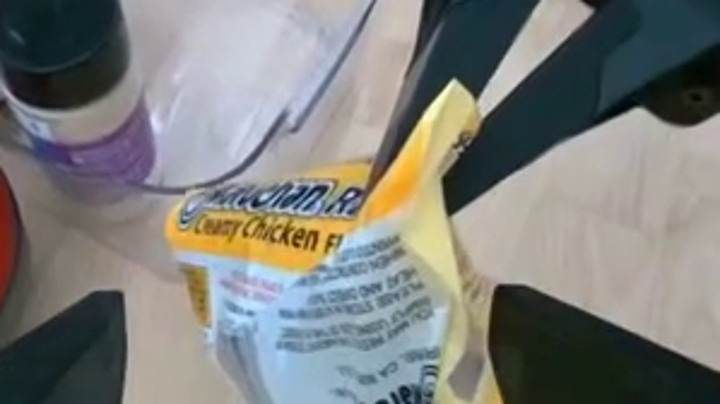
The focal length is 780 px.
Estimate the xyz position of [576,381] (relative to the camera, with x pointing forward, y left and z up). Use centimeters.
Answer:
(9.0, -2.3, -1.9)

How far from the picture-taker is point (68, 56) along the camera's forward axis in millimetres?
226

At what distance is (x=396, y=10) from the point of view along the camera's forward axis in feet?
1.284

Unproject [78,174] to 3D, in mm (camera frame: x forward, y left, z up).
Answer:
(275, 104, 10)

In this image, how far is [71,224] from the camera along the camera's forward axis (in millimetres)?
320

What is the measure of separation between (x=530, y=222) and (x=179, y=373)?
16.1 centimetres

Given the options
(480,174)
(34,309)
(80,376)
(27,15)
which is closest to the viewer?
(80,376)

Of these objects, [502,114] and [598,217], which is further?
[598,217]

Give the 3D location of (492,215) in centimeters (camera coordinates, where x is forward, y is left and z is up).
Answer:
(34.8, -5.5, -0.5)

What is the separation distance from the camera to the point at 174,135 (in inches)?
13.67

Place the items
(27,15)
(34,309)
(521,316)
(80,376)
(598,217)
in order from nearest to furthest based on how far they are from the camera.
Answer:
(80,376) → (521,316) → (27,15) → (34,309) → (598,217)

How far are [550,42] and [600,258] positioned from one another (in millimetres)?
112

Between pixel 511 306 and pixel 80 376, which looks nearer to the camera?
pixel 80 376

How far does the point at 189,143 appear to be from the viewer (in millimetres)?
346

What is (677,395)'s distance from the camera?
78mm

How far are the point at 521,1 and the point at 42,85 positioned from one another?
0.526ft

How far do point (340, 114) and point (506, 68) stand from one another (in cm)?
8.5

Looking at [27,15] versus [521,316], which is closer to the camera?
[521,316]

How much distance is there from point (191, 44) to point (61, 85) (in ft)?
0.480

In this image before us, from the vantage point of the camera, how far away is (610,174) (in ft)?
1.190

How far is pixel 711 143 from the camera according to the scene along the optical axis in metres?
0.376

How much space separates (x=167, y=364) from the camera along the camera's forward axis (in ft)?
0.991

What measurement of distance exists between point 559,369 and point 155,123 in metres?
0.286
